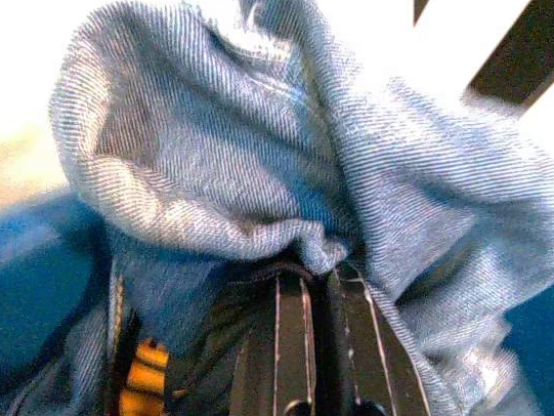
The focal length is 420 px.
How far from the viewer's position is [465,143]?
0.080 meters

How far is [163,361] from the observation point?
0.107 metres

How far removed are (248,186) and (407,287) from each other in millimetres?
49

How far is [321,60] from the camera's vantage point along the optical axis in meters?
0.079

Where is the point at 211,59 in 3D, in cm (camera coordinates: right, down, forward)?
(-1.2, -2.7, 7.7)

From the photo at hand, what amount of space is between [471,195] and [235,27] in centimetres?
5.6

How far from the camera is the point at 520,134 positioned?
0.265ft

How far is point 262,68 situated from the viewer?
8.0 centimetres

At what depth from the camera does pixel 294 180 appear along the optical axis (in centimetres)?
8.7

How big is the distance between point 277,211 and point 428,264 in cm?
4.0

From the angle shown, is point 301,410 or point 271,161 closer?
point 301,410

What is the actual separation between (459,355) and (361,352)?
0.048m

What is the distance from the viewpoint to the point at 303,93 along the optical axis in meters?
0.082

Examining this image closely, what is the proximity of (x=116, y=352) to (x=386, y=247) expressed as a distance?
0.073 m

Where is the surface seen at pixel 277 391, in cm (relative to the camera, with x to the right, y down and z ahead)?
(0.0, 2.8, 6.2)

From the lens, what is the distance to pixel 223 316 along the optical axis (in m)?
0.092

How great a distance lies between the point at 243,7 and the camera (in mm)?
79

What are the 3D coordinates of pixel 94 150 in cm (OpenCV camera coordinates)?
(-3.1, -1.0, 7.2)

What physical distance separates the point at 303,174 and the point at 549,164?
48mm
